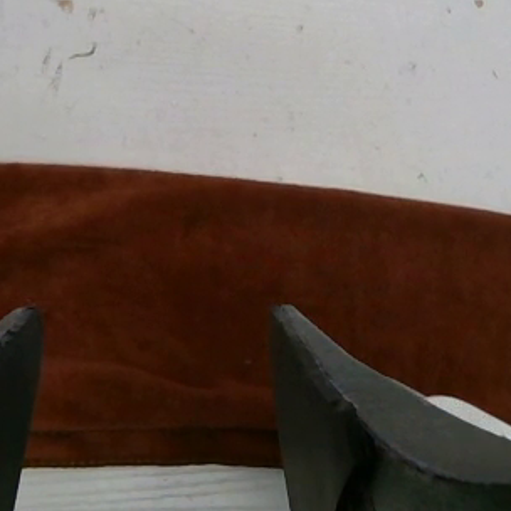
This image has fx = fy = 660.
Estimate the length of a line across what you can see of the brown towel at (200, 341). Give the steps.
True size ≈ 14.4 cm
Opposite edges: (199, 176), (201, 460)
Size in pixels = √((201 − 199)² + (460 − 176)²) = 284 px
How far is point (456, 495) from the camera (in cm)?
5.2
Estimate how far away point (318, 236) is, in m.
0.359
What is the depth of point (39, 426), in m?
0.303
